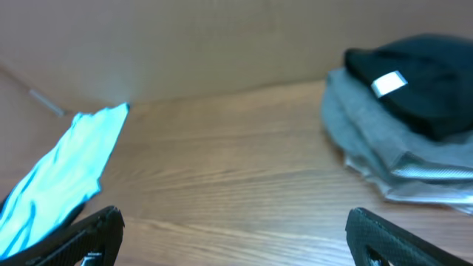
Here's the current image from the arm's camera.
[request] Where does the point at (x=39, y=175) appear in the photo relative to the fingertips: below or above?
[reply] Above.
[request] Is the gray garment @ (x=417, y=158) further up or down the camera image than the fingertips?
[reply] Up.
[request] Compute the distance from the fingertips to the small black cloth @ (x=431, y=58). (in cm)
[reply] Roughly 42.6 cm.
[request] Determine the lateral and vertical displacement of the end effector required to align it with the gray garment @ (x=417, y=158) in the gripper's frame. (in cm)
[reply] Right by 22.7 cm, down by 8.2 cm.
